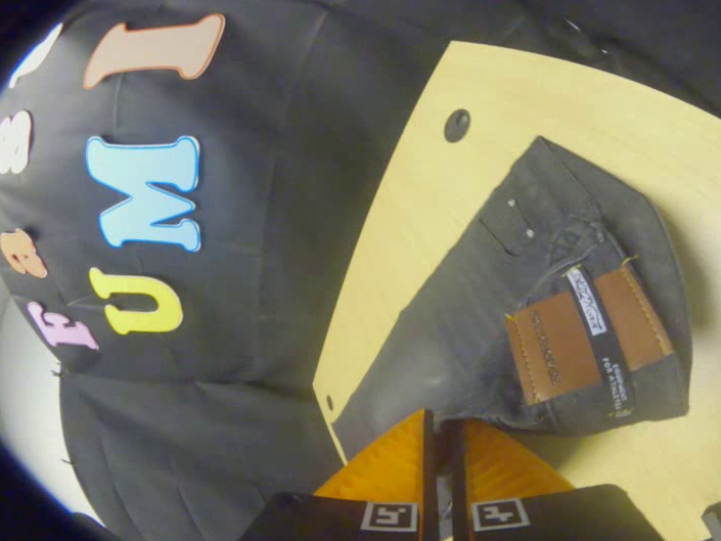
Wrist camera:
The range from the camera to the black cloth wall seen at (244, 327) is 111.5 cm.
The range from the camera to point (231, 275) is 93.3 cm.
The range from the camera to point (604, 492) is 5.0 cm.
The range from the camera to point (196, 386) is 131.1 cm.
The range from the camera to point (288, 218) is 84.6 cm.
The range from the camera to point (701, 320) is 14.7 cm.
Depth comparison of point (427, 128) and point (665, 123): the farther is point (427, 128).
